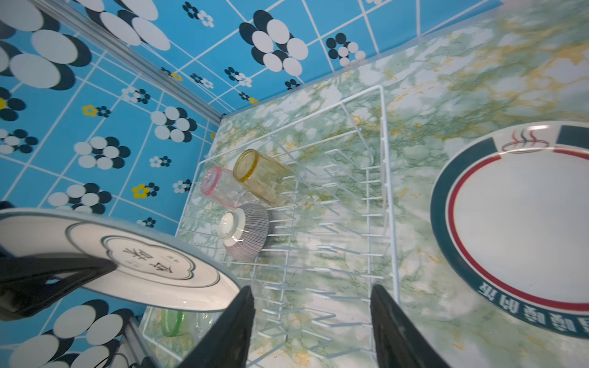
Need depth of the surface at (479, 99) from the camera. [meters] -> 0.289
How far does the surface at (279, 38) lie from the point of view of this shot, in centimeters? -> 50.2
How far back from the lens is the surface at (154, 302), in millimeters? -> 223
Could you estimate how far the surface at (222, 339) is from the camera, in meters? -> 0.065
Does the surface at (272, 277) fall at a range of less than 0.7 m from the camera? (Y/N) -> Y
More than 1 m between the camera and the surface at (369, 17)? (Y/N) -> N
